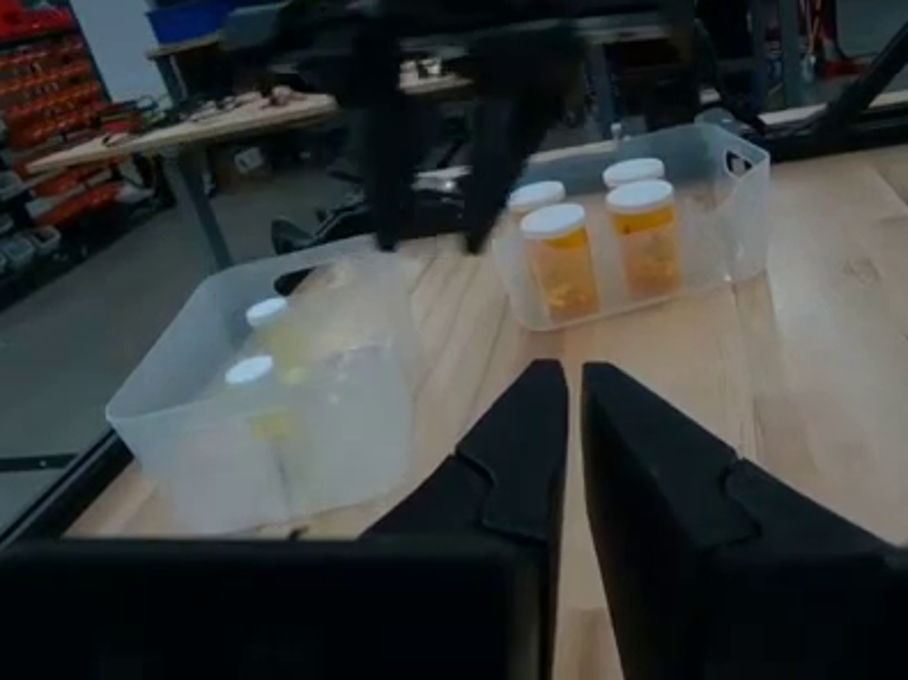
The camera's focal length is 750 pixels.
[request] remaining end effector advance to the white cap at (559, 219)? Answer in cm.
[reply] 39.2 cm more.
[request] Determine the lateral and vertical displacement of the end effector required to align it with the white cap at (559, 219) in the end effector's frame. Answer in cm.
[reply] Move 1.8 cm to the right and 8.3 cm down.
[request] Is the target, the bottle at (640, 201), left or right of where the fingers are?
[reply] Right, no doubt.
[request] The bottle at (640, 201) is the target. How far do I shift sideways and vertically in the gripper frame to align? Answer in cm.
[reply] To line the gripper up with the bottle at (640, 201) in its own frame, it should move 7.3 cm to the right and 7.2 cm down.
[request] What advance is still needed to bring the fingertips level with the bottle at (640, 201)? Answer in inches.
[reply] Roughly 15.6 in.
